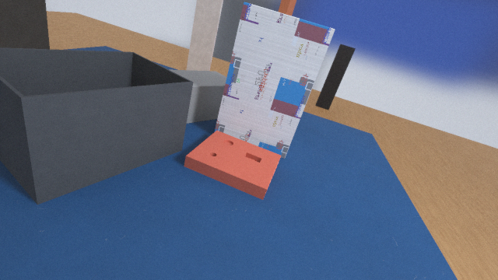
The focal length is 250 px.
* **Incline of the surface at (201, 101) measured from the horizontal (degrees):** 90
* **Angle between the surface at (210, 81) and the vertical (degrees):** 90
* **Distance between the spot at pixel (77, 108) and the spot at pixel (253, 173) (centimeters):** 19
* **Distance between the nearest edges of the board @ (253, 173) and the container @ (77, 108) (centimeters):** 2
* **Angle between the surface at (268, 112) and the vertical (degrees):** 0
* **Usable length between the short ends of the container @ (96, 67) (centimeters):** 16
